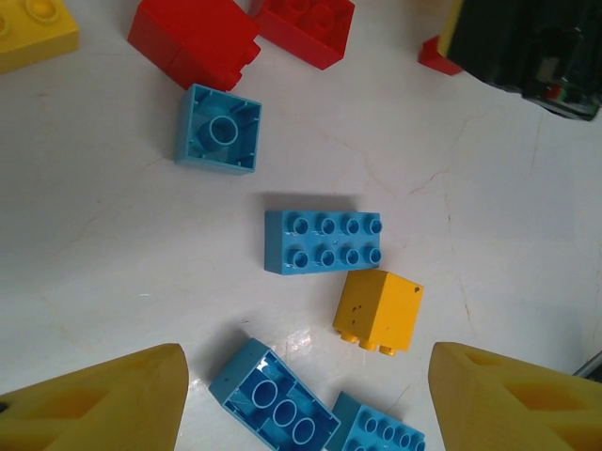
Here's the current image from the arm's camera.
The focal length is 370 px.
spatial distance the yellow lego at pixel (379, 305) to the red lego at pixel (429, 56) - 17.3 centimetres
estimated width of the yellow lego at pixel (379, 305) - 4.3 centimetres
